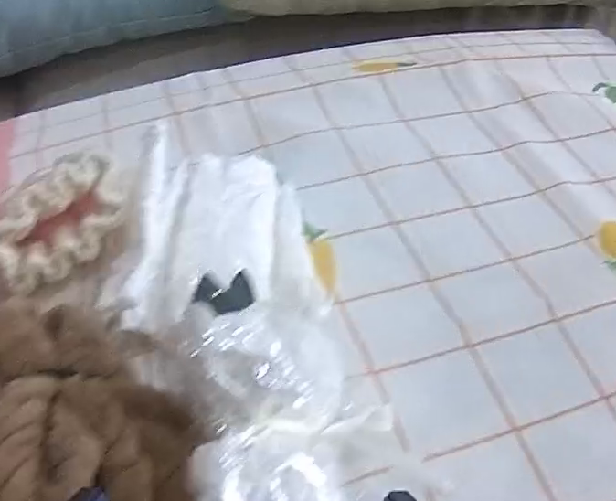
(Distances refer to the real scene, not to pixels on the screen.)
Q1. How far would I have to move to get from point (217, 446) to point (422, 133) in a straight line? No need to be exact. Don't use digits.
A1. Twenty-nine centimetres.

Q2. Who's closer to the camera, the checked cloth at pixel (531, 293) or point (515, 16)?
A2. The checked cloth at pixel (531, 293).

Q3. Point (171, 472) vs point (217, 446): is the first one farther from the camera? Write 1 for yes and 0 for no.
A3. 1

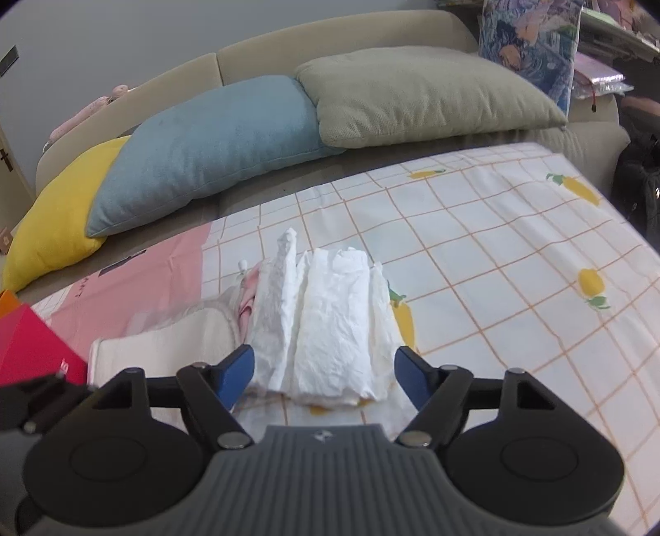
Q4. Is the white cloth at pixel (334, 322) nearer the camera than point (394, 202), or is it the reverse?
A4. The white cloth at pixel (334, 322).

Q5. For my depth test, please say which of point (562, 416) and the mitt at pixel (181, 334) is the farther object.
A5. The mitt at pixel (181, 334).

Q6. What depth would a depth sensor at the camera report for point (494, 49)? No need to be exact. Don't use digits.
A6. Fifty centimetres.

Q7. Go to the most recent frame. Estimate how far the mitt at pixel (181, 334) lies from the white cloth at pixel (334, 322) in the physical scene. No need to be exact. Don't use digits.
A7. Fourteen centimetres.

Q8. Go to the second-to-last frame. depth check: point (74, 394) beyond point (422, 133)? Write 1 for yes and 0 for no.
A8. 0

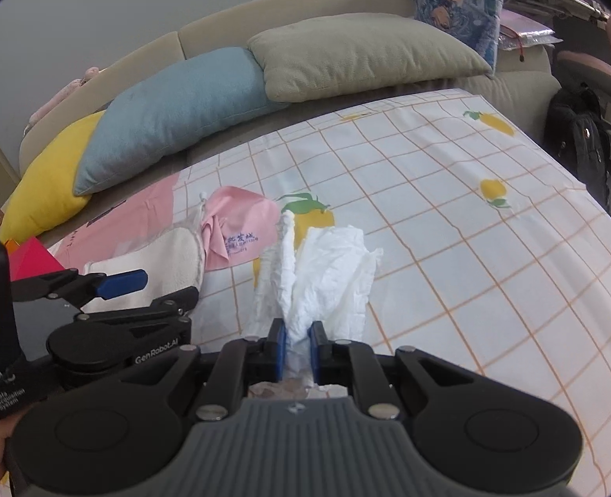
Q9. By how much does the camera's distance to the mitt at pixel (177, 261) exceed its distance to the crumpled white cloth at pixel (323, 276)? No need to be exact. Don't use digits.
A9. Ten centimetres.

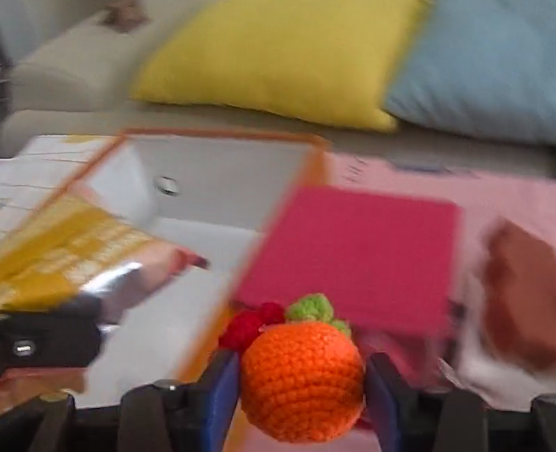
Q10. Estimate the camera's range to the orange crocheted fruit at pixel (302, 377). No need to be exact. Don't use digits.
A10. Thirteen centimetres.

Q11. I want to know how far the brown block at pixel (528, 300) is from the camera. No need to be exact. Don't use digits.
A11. Thirty-three centimetres.

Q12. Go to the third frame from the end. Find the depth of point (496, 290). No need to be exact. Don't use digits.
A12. Twenty-two centimetres.

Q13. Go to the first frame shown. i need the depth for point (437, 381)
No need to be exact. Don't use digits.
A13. Thirty centimetres.

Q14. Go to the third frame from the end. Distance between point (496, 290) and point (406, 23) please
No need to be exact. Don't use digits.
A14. One hundred twelve centimetres.

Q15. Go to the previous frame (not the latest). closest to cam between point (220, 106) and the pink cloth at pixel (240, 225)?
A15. The pink cloth at pixel (240, 225).

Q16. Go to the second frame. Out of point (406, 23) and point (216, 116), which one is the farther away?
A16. Point (406, 23).

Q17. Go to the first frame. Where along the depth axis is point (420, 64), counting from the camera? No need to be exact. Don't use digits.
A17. Fifty centimetres.

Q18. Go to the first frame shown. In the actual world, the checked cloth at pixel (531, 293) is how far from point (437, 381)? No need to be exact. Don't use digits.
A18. Eight centimetres.

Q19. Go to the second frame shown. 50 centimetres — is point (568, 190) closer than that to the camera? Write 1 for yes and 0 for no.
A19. 1

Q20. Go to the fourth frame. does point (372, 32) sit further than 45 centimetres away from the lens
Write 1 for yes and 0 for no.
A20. 1

